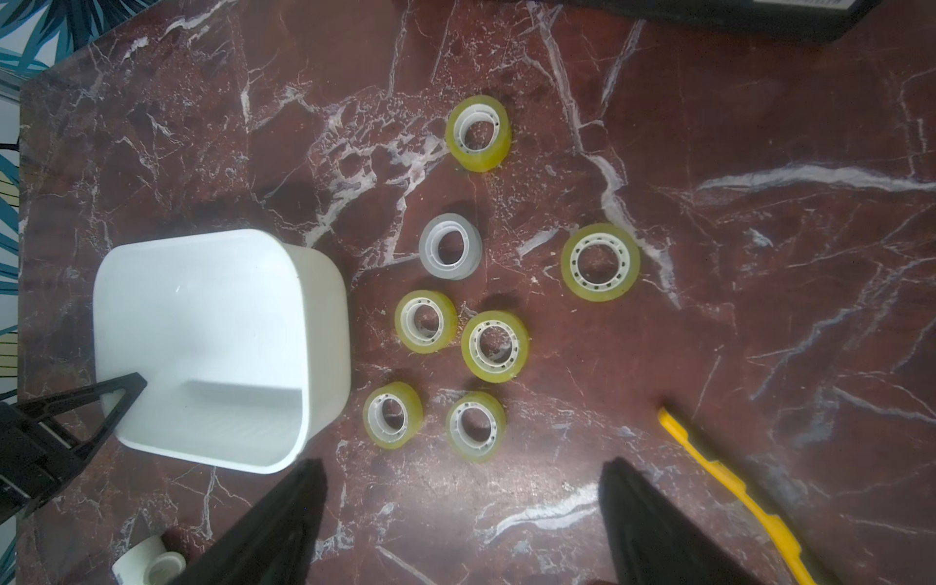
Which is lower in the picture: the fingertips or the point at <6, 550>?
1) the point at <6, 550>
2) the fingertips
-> 1
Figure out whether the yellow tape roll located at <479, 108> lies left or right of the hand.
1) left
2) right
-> 2
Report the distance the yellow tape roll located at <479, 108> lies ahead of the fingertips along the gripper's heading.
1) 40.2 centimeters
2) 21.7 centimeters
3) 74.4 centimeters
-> 2
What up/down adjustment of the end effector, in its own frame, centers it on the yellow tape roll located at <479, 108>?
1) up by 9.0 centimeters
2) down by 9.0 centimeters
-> 1
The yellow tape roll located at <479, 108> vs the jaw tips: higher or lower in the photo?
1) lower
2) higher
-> 2
